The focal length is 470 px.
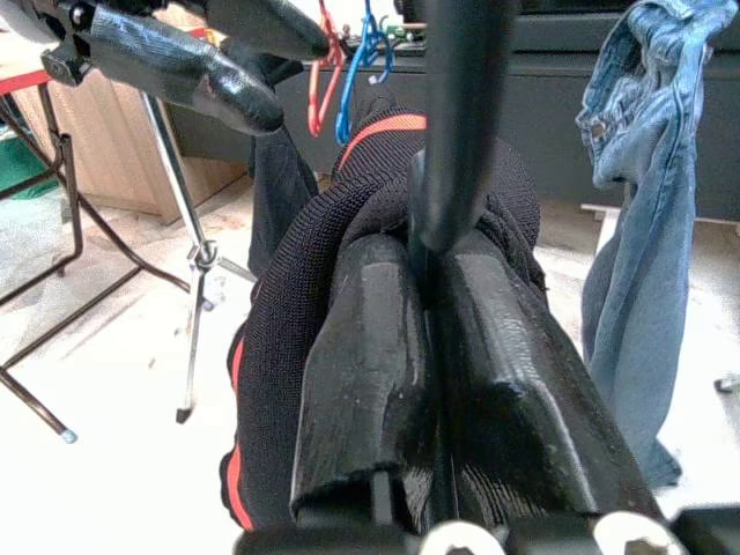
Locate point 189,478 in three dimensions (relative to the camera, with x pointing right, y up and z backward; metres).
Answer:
(-0.348, -0.394, -0.876)

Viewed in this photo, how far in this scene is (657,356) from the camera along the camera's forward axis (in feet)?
1.72

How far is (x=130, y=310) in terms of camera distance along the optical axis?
1303 millimetres

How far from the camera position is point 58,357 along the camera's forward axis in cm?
115.9

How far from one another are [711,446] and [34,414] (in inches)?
53.09

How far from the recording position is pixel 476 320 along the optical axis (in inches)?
2.37

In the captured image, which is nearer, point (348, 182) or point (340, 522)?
point (340, 522)

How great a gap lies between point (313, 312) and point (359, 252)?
0.02 m

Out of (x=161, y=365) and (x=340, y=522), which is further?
(x=161, y=365)

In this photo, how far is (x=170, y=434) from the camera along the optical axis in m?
0.96

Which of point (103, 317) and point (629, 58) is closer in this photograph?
point (629, 58)

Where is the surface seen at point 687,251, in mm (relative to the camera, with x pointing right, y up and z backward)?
(318, 20, -466)

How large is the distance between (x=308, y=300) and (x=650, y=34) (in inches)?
19.25

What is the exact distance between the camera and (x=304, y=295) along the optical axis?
9.5cm

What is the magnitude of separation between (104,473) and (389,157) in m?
1.03

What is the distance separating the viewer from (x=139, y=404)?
40.45 inches

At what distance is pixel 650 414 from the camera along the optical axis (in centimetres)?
56.5

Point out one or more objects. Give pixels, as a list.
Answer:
- black hanger [457,115]
